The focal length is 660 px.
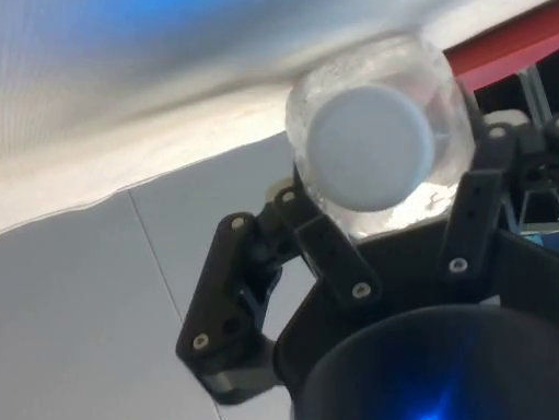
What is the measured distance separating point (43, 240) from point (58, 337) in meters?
0.167

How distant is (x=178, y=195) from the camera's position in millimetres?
1231

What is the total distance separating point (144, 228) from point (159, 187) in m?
0.078

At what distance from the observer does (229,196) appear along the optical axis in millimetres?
1266

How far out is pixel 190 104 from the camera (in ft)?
0.711

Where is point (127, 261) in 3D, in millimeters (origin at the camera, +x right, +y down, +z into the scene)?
(-270, 93, 1192)

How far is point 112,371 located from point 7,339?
0.181 meters

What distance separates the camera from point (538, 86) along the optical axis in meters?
2.155

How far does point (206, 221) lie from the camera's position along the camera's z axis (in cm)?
125.0

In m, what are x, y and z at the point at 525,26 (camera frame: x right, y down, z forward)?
(0.131, -0.098, 0.358)

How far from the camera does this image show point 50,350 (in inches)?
44.59

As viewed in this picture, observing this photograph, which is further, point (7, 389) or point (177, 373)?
point (177, 373)

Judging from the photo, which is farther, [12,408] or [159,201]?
[159,201]

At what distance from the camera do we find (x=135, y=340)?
3.916 ft

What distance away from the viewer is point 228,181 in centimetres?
126.5

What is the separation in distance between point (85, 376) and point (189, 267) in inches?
10.23

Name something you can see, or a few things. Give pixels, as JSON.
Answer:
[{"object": "bottle", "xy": [369, 146]}]
